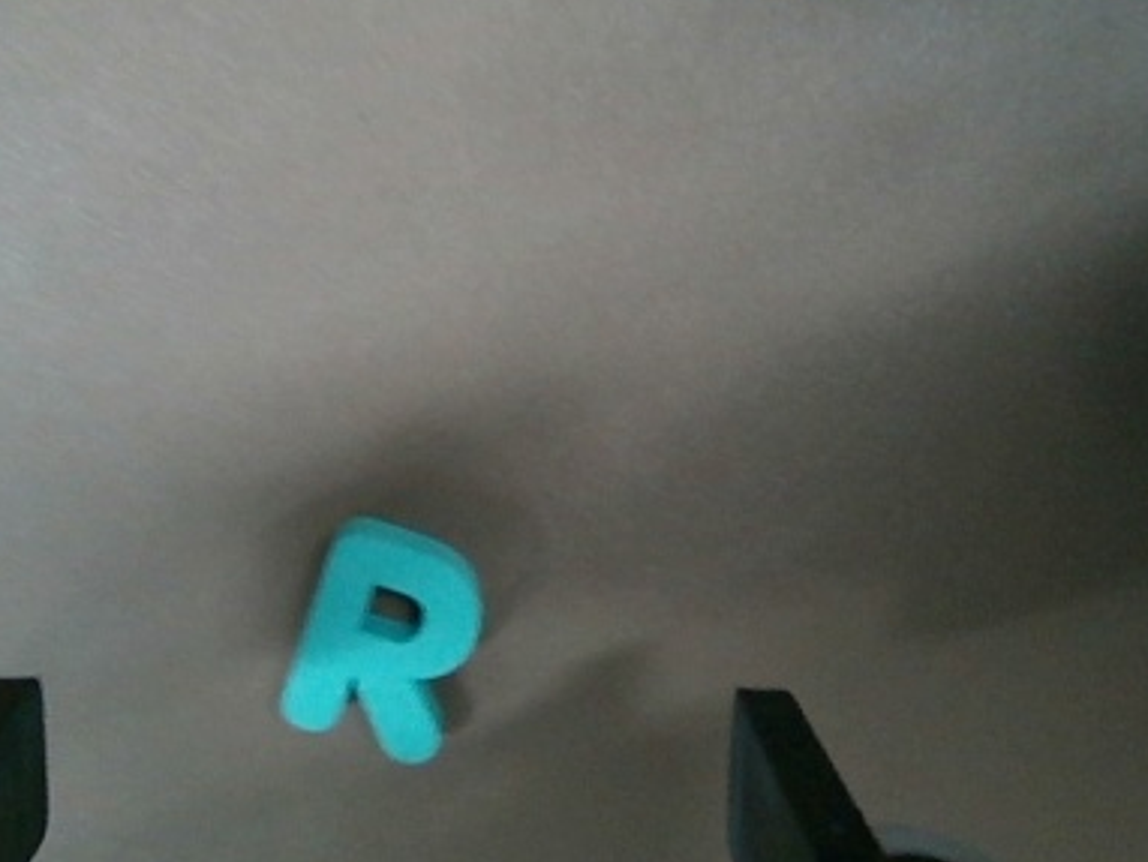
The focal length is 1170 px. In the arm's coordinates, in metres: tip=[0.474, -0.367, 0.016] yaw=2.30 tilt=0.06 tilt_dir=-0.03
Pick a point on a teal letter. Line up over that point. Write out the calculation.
Teal letter: pixel (365, 653)
Going straight down, the gripper lands at: (400, 694)
Error right in the picture ≈ -0.006 m
Error up in the picture ≈ 0.007 m
Picture right, in the arm's axes = (cos(yaw), sin(yaw)) = (cos(2.30), sin(2.30)) = (-0.666, 0.746)
Picture up, in the arm's axes = (-sin(yaw), cos(yaw)) = (-0.746, -0.666)
Move = error right × picture right + error up × picture up = -0.006 × (-0.666, 0.746) + 0.007 × (-0.746, -0.666) = (-0.001, -0.009) m
Target = tip + move = (0.474, -0.367) + (-0.001, -0.009) = (0.473, -0.376) m
Distance to move = √((-0.001)² + (-0.009)²) = 0.009 m
Lined up before the move (within 0.02 m)? 0.009 < 0.02, so yes
